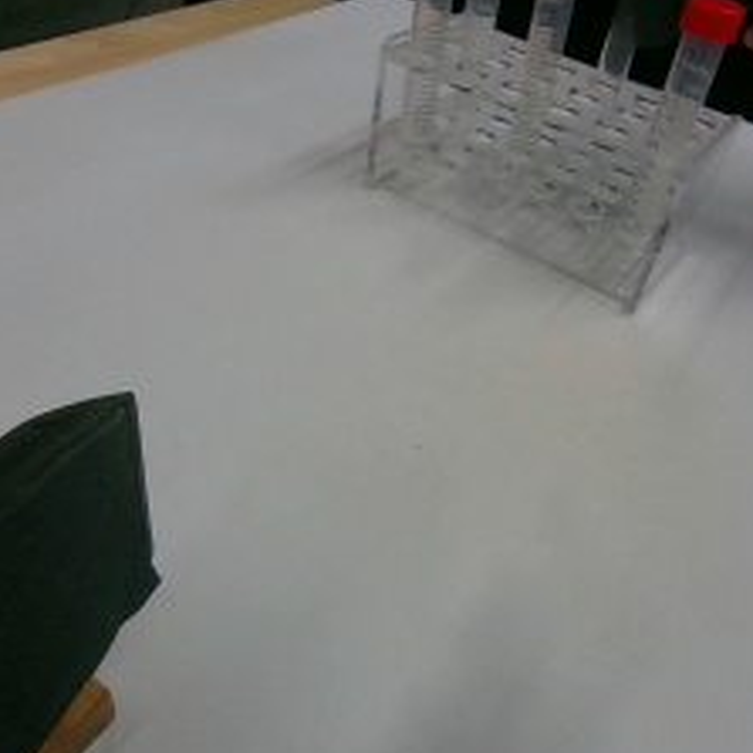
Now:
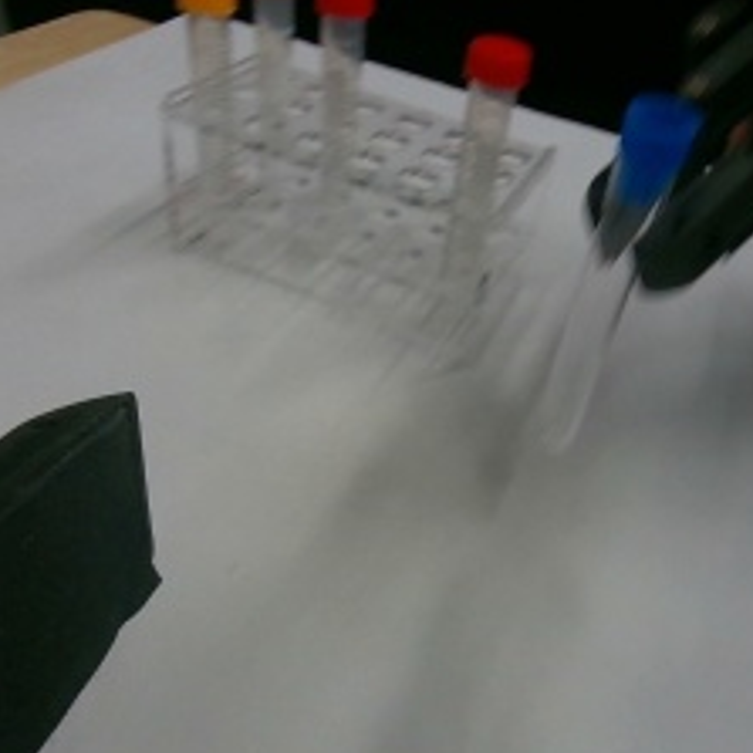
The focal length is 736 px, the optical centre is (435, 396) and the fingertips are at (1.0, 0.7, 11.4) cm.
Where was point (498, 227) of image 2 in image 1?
[682, 182]
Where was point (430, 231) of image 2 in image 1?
[614, 182]
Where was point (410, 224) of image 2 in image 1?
[595, 175]
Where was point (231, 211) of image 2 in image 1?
[426, 153]
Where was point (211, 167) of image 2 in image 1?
[414, 110]
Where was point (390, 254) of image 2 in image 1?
[572, 201]
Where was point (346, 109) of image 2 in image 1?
[545, 68]
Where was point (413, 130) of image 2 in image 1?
[607, 91]
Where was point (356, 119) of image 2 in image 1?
[553, 77]
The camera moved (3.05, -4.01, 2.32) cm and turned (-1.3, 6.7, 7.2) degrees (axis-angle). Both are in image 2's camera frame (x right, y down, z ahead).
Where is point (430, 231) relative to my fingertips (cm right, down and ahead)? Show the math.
Same point in image 1: (614, 182)
Lens distortion: small
With the camera's turn undone = (614, 182) rotated by (1.3, -6.7, -7.2) degrees = (497, 153)
Parallax in y = 153 - 231 = -78 px
Pixels from centre = 153 - 396 = -243 px
Depth = (focal length × move down - pixels from centre × move ahead) / parallax = (736 × (-4.01) - (-243) × 2.32) / (-78) = (-2951.36 - (-563.76)) / (-78) = -2387.6 / (-78) = 30.6 cm
Right of the camera = (x - centre x) × depth / focal length = (430 - 435) × 30.6 / 736 = -0.2 cm
Down from the camera = (y - centre y) × depth / focal length = (231 - 396) × 30.6 / 736 = -6.9 cm
Offset = (right, down, depth) - fingertips = (-0.2, -6.9, 30.6) - (1.0, 0.7, 11.4) = (-1.2, -7.6, 19.2) cm
Between the fingers? no
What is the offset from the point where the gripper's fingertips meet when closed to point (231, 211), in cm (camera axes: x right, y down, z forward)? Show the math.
Same point in image 1: (426, 153)
Lens distortion: small
With the camera's turn undone = (426, 153) rotated by (1.3, -6.7, -7.2) degrees = (307, 140)
Parallax in x = 307 - 231 = 76 px
Pixels from centre = 307 - 435 = -128 px
Depth = (focal length × move right - pixels from centre × move ahead) / parallax = (736 × 3.05 - (-128) × 2.32) / 76 = (2244.8 - (-296.96)) / 76 = 2541.76 / 76 = 33.4 cm
Right of the camera = (x - centre x) × depth / focal length = (231 - 435) × 33.4 / 736 = -9.3 cm
Down from the camera = (y - centre y) × depth / focal length = (211 - 396) × 33.4 / 736 = -8.4 cm
Offset = (right, down, depth) - fingertips = (-9.3, -8.4, 33.4) - (1.0, 0.7, 11.4) = (-10.3, -9.1, 22.0) cm
Between the fingers? no
